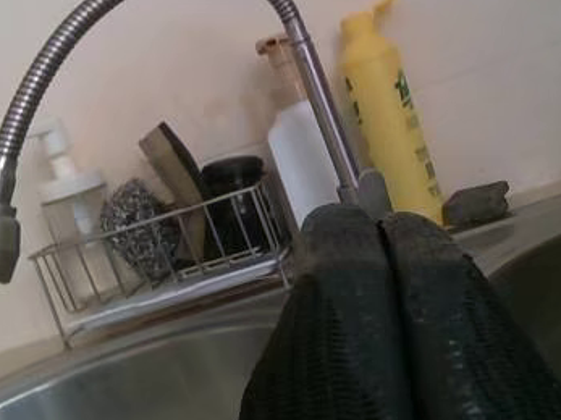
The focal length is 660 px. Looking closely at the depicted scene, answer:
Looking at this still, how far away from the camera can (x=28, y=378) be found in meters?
0.53

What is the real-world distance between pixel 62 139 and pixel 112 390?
209 mm

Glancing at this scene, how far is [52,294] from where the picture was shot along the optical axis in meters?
0.64

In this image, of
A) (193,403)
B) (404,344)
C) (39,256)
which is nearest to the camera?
(404,344)

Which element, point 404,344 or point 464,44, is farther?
point 464,44

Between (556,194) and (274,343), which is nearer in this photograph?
(274,343)

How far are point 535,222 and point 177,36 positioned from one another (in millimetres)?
334

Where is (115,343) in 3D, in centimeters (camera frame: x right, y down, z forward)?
(-12.9, 10.5, 54.1)

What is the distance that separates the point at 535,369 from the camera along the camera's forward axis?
2.49 inches

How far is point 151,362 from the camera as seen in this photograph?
1.689ft

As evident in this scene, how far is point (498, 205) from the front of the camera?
20.05 inches

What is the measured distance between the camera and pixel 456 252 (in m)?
0.08

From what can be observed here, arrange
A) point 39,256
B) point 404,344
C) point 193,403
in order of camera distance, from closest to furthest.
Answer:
point 404,344
point 193,403
point 39,256

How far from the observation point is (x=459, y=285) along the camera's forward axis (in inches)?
2.79

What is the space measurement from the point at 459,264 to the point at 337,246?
0.048 ft

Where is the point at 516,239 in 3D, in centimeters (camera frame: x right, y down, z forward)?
(16.6, 2.1, 45.3)

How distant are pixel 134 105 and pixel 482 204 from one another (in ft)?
1.01

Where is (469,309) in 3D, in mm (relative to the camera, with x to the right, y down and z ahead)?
(20, 10, 67)

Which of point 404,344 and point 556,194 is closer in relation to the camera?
point 404,344

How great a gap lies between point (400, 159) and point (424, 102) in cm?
6.6

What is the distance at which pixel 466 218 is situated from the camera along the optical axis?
51.5 centimetres

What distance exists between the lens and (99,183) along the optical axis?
1.854 feet
